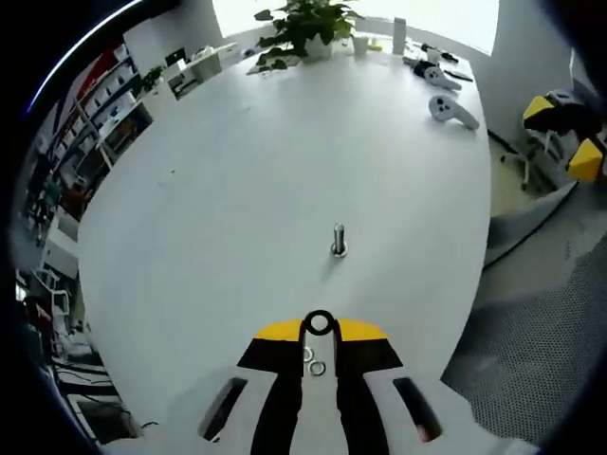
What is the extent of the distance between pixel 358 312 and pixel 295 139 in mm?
302

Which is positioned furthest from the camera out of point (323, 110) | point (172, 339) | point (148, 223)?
point (323, 110)

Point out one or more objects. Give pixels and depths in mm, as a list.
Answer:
- washer (320, 323): 204 mm

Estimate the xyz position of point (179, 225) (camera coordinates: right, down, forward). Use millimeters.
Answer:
(-235, -11, 288)

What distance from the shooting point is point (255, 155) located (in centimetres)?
33.3

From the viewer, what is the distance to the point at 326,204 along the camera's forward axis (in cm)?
27.1

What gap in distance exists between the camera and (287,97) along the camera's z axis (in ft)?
1.417

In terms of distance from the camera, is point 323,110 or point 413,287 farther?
point 323,110

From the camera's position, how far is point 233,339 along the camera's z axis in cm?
20.3

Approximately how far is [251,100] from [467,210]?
0.565 metres

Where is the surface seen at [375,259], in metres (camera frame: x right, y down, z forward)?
(0.070, 0.033, 0.230)

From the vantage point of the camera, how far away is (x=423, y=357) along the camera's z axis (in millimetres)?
171

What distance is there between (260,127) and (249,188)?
0.172 m

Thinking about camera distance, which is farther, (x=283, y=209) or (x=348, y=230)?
(x=283, y=209)

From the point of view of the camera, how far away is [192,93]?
0.640m

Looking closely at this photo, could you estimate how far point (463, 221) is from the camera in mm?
236

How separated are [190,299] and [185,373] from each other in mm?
113

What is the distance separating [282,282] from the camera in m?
0.231
